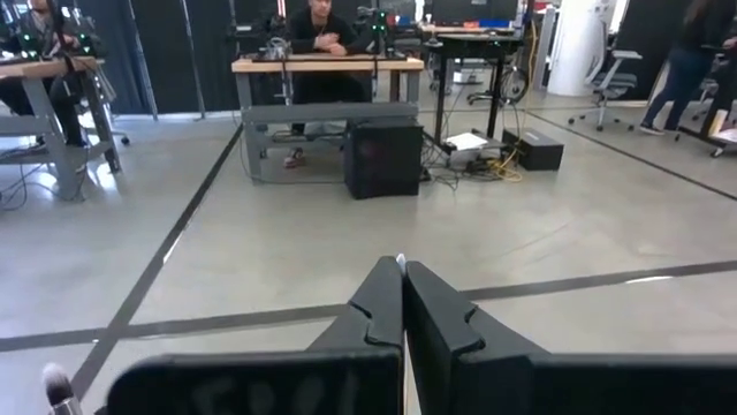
<question>Measure how far the point at 433,134 and the point at 499,29 are from each other. Measure in metres.</question>
<answer>Measured in 3D, the distance from the point at 433,134 to the point at 499,29 is 0.93 m.</answer>
<question>From the camera's point of view, which is nearer: the point at 363,61 or the point at 275,165?</question>
<answer>Measured from the camera, the closer of the point at 363,61 and the point at 275,165 is the point at 363,61.</answer>
<question>The point at 433,134 or the point at 329,39, which one's closer?</question>
<answer>Looking at the point at 329,39 and the point at 433,134, what sits nearer the lens is the point at 329,39.</answer>
<question>Compute the norm of the vector from the point at 57,146 to the point at 275,165. Measure in metres.</question>
<answer>In the real scene, the point at 57,146 and the point at 275,165 are separated by 1.36 m, point to point.</answer>
